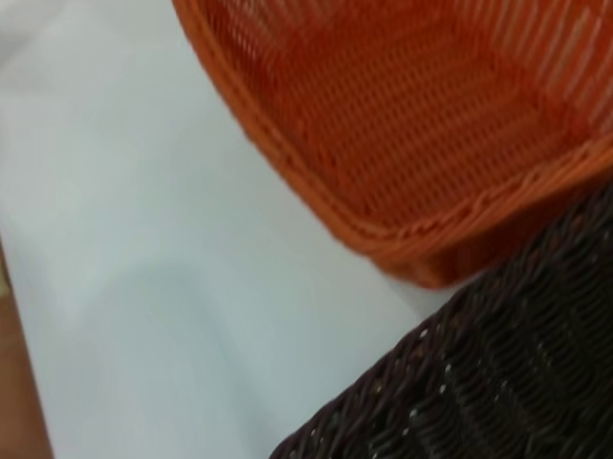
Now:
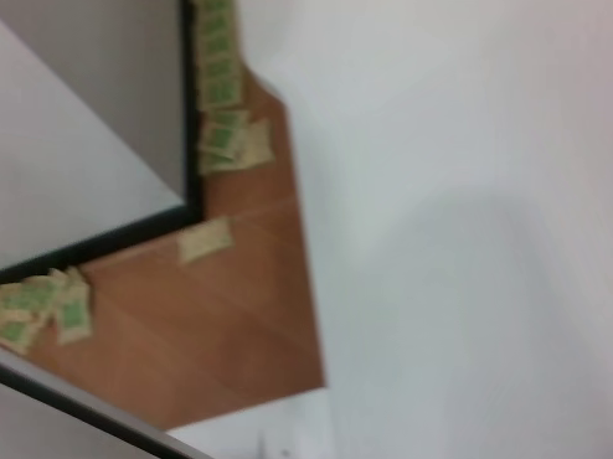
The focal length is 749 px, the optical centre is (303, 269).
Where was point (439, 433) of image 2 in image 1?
[139, 438]
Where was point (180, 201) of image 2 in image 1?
out of view
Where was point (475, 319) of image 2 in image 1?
[159, 352]
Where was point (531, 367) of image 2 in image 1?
[199, 376]
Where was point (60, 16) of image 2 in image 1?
out of view
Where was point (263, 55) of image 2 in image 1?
out of view
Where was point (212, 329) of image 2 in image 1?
out of view
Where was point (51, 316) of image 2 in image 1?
out of view
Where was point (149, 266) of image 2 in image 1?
out of view
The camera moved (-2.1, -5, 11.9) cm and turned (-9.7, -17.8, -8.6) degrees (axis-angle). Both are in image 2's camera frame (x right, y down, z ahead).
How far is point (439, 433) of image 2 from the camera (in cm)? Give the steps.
Match in image 1: (139, 438)
Lens distortion: small
Without the rotation = (139, 438) rotated by (9.7, 17.8, 8.6) degrees = (362, 298)
Parallax in y = 298 - 433 = -135 px
Pixels from centre = 298 - 269 = 29 px
Depth = (focal length * move down - pixels from centre * move ahead) / parallax = (749 * (-5) - 29 * 11.9) / (-135) = (-3745 - 345.1) / (-135) = -4090.1 / (-135) = 30.3 cm
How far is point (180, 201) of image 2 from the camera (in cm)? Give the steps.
Match in image 1: out of view, so can't triangulate
Depth: about 139.1 cm
